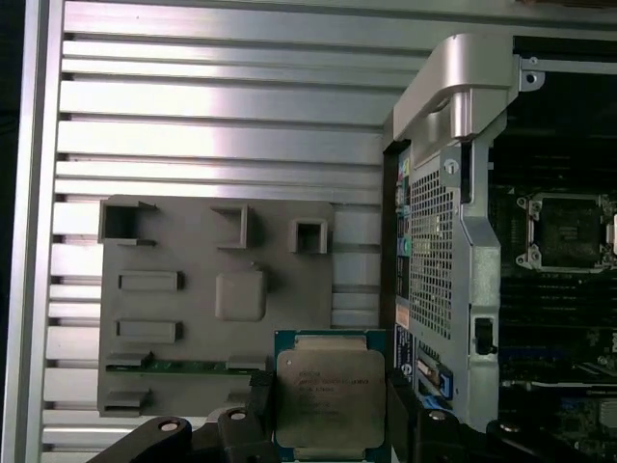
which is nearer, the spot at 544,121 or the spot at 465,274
the spot at 465,274

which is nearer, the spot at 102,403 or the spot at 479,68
the spot at 479,68

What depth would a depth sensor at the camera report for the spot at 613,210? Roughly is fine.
36 centimetres

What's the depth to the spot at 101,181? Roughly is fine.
37 centimetres

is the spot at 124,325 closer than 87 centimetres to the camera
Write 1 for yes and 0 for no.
1

